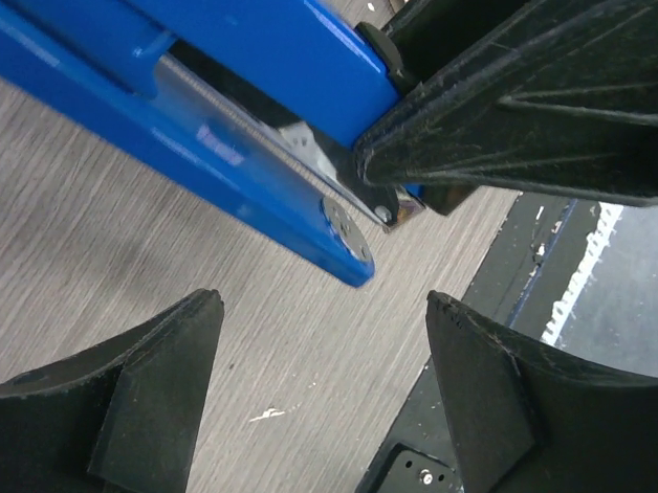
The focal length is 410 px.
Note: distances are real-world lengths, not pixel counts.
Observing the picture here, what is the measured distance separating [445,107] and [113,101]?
6.7cm

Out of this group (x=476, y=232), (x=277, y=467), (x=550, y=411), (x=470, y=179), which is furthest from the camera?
(x=476, y=232)

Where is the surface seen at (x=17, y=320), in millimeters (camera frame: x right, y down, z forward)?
(-160, 38, 209)

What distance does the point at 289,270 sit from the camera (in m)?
0.268

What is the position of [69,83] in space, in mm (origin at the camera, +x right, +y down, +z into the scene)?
(-44, -28, 70)

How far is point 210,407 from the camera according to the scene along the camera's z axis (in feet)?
0.842

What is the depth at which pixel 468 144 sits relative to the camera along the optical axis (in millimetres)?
100

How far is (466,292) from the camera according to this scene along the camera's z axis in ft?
1.101

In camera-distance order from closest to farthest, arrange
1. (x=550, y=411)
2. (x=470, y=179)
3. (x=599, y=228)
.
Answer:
(x=550, y=411), (x=470, y=179), (x=599, y=228)

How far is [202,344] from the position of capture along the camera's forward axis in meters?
0.128

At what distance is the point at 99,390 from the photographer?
70mm

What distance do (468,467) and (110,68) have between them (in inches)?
4.77

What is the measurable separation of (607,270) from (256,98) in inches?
17.17

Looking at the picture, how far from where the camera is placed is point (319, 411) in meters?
0.291

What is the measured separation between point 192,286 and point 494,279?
0.798ft

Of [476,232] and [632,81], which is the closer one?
[632,81]

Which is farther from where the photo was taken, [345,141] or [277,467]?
[277,467]

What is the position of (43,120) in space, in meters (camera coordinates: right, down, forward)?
(-0.142, -0.063, 0.204)

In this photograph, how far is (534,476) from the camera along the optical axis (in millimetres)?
74

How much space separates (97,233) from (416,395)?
9.98 inches

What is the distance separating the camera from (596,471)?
6.0 cm

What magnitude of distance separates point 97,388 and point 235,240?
0.604 ft

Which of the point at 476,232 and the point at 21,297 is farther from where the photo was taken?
the point at 476,232
